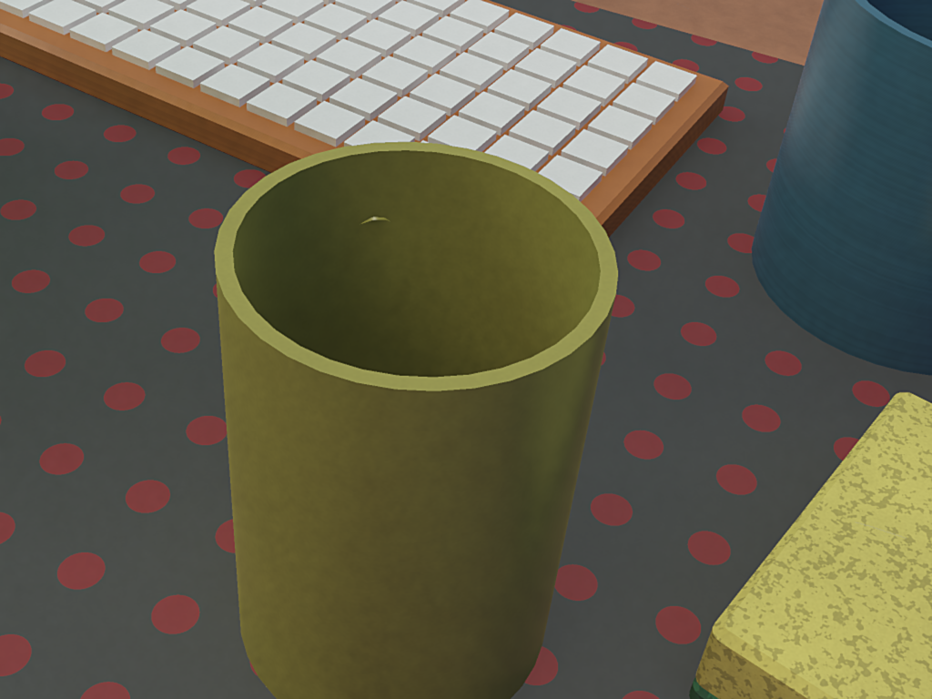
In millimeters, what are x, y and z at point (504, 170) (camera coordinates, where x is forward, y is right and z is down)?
(231, 7, -33)

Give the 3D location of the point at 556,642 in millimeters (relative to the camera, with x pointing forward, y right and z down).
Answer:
(273, 20, 65)

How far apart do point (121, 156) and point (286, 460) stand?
22.6cm

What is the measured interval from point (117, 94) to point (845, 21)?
23.4 centimetres

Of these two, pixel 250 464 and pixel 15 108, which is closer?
pixel 250 464

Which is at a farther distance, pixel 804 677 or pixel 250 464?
pixel 804 677

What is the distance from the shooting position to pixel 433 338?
0.864 ft

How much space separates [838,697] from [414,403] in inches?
4.36

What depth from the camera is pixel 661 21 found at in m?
2.429

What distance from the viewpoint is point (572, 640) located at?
0.273 meters

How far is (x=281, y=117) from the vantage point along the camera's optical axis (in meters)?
0.392

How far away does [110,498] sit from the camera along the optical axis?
0.960 ft

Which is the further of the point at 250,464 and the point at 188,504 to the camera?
the point at 188,504

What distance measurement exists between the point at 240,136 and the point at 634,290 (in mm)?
134

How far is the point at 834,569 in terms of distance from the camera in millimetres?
260

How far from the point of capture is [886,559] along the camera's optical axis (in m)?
0.263

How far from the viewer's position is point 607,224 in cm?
37.6
